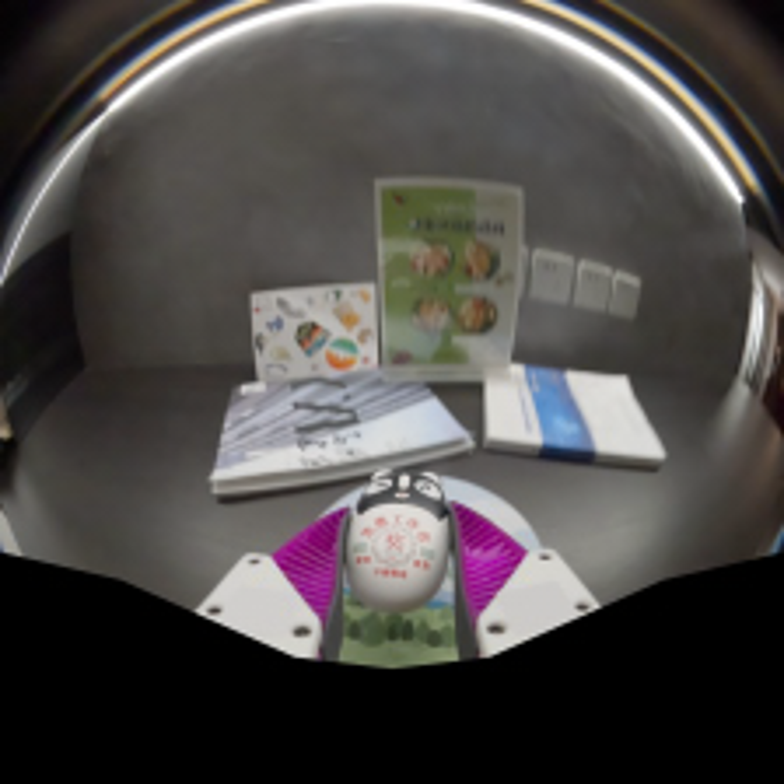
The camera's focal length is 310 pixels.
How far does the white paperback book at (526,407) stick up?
2.8 cm
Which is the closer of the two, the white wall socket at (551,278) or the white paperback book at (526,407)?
the white paperback book
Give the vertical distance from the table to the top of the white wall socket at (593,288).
23.0 cm
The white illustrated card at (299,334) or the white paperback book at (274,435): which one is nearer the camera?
the white paperback book
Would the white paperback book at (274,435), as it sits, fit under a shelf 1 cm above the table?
no
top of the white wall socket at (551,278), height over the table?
23.3 cm
